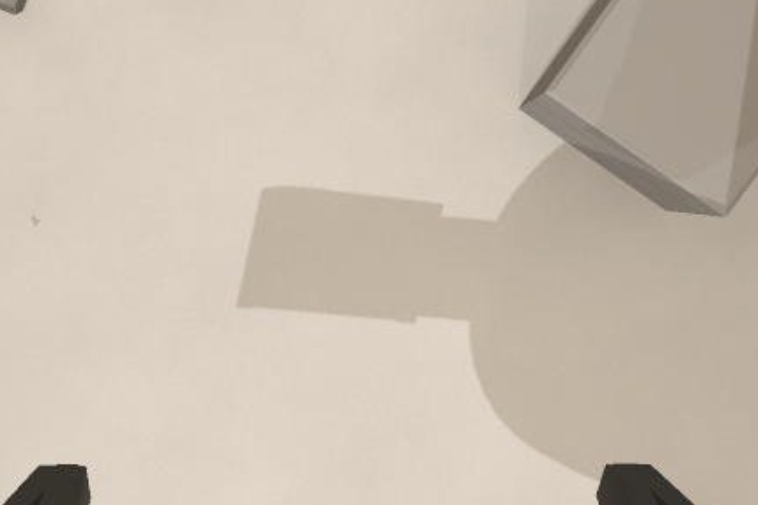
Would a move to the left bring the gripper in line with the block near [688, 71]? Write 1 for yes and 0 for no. 0
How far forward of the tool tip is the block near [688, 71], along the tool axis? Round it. The forward distance from the fingertips along the gripper's pointing direction to the block near [688, 71] is 5 centimeters.
